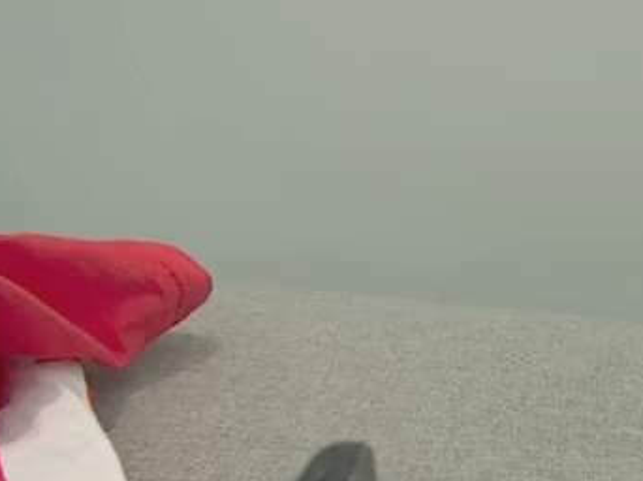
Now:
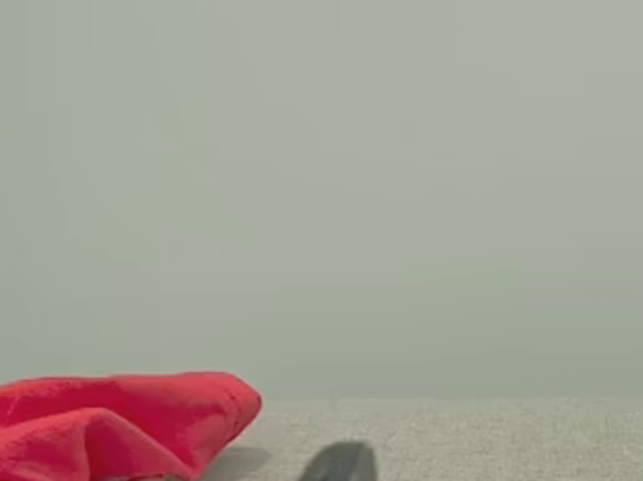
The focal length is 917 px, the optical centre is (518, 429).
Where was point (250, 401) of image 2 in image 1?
[198, 281]
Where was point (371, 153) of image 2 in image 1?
[387, 18]
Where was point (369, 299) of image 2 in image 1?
[373, 185]
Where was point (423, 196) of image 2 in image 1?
[442, 74]
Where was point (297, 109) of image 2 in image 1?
out of view
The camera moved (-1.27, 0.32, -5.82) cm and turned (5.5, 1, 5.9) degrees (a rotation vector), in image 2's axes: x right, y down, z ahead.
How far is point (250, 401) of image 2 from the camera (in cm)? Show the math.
Same point in image 1: (198, 281)
Lens distortion: small
With the camera's turn undone = (198, 281) rotated by (-5.5, -1, -5.9) degrees = (174, 404)
Shift in x = 174 − 250 = -76 px
Pixels from centre = 174 − 518 = -344 px
Depth = (focal length × move right − pixels from centre × move ahead) / shift = (917 × (-1.27) − (-344) × (-5.82)) / (-76) = (-1164.59 − 2002.08) / (-76) = -3166.67 / (-76) = 41.7 cm
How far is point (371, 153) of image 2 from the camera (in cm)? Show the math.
Same point in image 1: (387, 18)
Lens distortion: small
With the camera's turn undone = (387, 18) rotated by (-5.5, -1, -5.9) degrees = (340, 134)
Shift in x = 340 − 371 = -31 px
Pixels from centre = 340 − 518 = -178 px
Depth = (focal length × move right − pixels from centre × move ahead) / shift = (917 × (-1.27) − (-178) × (-5.82)) / (-31) = (-1164.59 − 1035.96) / (-31) = -2200.55 / (-31) = 71.0 cm
